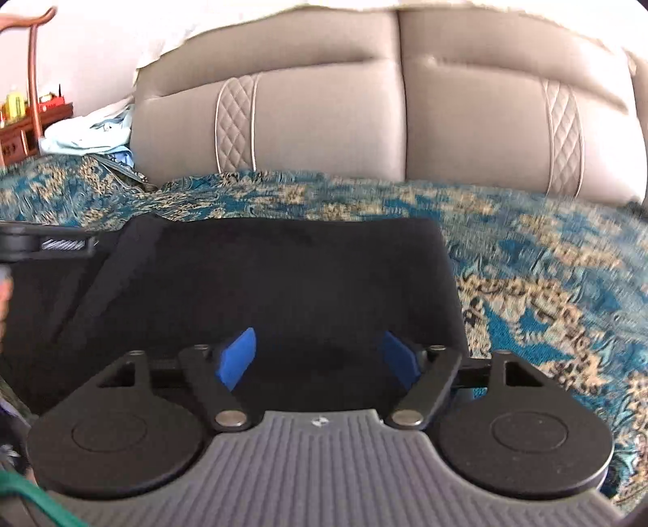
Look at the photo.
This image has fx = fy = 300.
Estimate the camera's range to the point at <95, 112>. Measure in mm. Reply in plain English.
From the viewpoint of this photo, the point at <95, 112> is 726 millimetres away.

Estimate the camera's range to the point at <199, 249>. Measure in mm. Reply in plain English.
From the viewpoint of this photo, the point at <199, 249> is 255 millimetres away.

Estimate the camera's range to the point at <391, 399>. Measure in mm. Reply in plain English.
From the viewpoint of this photo, the point at <391, 399> is 142 millimetres away.

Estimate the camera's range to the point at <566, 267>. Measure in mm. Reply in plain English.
From the viewpoint of this photo, the point at <566, 267> is 215 millimetres away.

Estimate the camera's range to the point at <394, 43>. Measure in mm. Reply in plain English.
From the viewpoint of this photo, the point at <394, 43> is 516 millimetres away.

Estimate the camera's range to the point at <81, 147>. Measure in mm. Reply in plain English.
From the viewpoint of this photo, the point at <81, 147> is 553 millimetres away.

